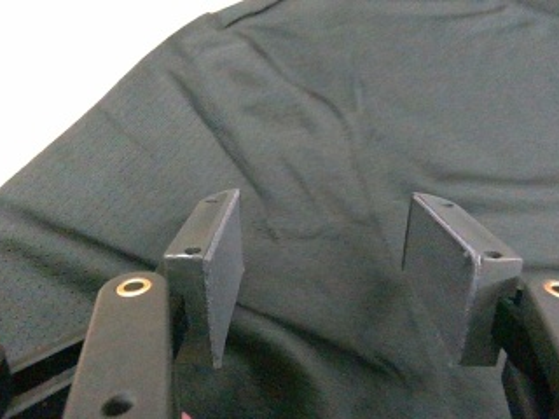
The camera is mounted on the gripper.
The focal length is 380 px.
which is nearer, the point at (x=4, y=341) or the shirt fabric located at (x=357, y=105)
point at (x=4, y=341)
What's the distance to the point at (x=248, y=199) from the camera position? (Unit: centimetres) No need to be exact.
13
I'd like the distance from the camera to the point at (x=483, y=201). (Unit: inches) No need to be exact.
5
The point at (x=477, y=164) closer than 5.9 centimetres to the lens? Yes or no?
No.
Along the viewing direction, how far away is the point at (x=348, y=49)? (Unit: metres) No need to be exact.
0.17
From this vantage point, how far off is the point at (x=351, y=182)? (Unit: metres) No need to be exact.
0.13
